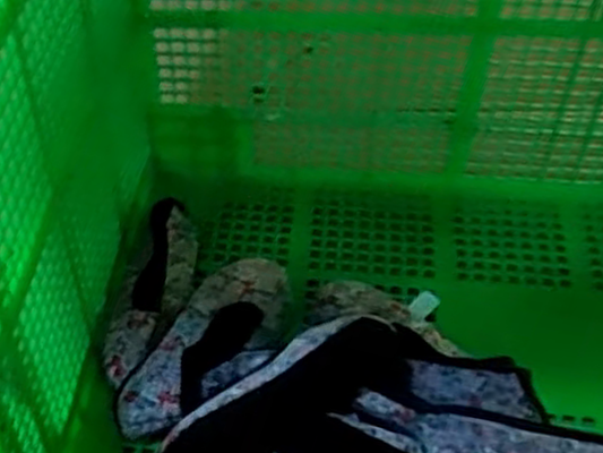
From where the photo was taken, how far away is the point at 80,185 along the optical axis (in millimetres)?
799

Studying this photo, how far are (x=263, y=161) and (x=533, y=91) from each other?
0.298 m

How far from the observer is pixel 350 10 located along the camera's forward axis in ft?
2.951

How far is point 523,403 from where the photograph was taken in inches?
31.66

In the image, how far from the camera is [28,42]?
0.628 metres

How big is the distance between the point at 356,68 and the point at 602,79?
0.240 m

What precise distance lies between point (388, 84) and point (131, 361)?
0.398 meters

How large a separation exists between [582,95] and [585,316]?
0.224m

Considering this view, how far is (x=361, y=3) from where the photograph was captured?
2.935ft

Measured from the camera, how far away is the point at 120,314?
85.6cm

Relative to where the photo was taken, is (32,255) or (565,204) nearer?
(32,255)

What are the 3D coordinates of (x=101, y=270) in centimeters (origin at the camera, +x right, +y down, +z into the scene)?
(-20.1, 4.3, 86.9)

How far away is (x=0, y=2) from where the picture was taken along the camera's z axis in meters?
0.567

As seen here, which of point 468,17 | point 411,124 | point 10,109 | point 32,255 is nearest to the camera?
point 10,109

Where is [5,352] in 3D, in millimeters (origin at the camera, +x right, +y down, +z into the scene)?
(-213, 91, 612)

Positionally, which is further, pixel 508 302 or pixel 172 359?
pixel 508 302

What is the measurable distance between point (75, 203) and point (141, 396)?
18.5cm

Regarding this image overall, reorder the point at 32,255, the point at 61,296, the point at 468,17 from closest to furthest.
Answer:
the point at 32,255 < the point at 61,296 < the point at 468,17

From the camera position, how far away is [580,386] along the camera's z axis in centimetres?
88.3

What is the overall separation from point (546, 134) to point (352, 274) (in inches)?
9.82

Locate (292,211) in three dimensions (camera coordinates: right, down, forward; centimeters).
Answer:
(-1.2, -1.7, 102.3)

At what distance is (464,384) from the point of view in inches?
31.88

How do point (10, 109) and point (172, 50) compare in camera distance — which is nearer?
point (10, 109)
